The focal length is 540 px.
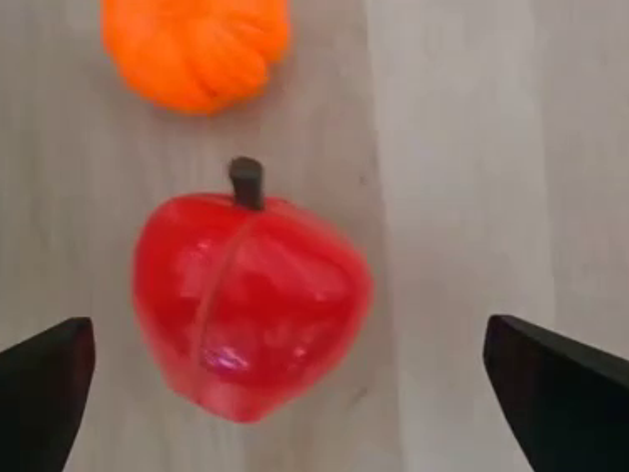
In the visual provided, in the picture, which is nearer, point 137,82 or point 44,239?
point 137,82

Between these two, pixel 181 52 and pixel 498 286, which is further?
pixel 498 286

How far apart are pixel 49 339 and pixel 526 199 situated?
135 millimetres

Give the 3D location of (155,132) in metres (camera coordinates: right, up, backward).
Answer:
(-0.049, 0.032, -0.163)

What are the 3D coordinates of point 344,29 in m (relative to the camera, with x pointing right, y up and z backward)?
(0.008, 0.061, -0.165)

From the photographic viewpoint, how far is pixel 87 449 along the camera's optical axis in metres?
0.16

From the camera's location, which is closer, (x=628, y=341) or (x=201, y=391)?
(x=201, y=391)

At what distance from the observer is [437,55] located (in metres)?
0.17

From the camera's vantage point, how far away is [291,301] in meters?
0.11

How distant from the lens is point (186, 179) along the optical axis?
0.16 m

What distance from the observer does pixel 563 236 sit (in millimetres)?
166

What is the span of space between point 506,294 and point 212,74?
10.4cm

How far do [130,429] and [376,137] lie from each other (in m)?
0.12

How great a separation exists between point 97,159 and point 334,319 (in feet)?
0.31

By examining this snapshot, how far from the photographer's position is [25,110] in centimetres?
16.1

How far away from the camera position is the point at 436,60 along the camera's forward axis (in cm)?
16.5

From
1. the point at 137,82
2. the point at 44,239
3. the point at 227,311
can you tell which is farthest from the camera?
the point at 44,239

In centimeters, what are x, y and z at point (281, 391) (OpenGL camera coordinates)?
(-0.7, -3.3, -11.4)

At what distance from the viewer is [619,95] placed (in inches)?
6.55

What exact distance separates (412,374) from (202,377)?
2.95 inches

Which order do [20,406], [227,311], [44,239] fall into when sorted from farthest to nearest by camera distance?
[44,239]
[227,311]
[20,406]

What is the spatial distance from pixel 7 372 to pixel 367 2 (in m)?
0.14

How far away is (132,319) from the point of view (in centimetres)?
16.2
